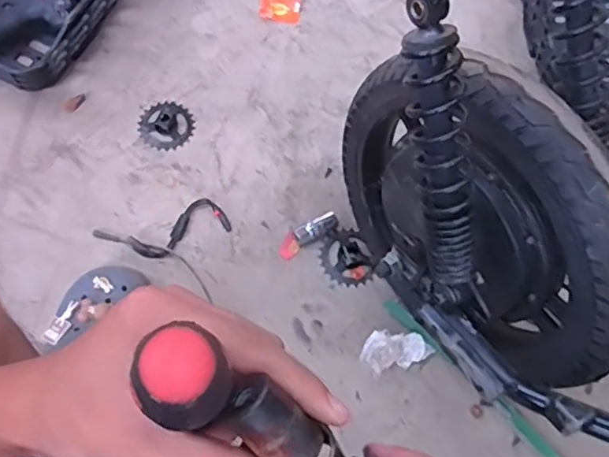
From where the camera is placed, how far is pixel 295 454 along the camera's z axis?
0.694 feet

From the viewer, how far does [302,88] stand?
1.007m

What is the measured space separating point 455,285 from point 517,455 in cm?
37.6

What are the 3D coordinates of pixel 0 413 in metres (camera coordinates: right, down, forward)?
(-0.128, 0.078, 0.238)

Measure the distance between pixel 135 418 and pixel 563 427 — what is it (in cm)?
43.7

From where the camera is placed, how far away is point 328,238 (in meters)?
0.896

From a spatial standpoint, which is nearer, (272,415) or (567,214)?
(272,415)

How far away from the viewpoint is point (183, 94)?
975 mm

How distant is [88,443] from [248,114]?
81.1cm

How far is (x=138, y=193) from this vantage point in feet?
2.891

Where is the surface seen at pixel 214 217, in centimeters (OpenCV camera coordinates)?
(-14.0, -1.8, 89.1)

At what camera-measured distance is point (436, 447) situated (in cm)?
82.7

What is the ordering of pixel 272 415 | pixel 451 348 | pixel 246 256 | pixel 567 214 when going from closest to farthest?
pixel 272 415, pixel 567 214, pixel 451 348, pixel 246 256

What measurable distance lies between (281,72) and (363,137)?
0.339 meters

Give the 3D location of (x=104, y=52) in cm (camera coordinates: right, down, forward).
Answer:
(-34.2, -29.9, 97.5)

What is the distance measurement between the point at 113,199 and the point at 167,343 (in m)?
0.732

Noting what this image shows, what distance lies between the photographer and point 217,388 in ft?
0.593

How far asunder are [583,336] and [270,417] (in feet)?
1.498

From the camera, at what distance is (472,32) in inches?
44.26

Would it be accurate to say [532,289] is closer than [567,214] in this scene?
No

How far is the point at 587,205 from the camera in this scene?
1.691ft

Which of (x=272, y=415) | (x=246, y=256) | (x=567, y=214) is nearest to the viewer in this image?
(x=272, y=415)
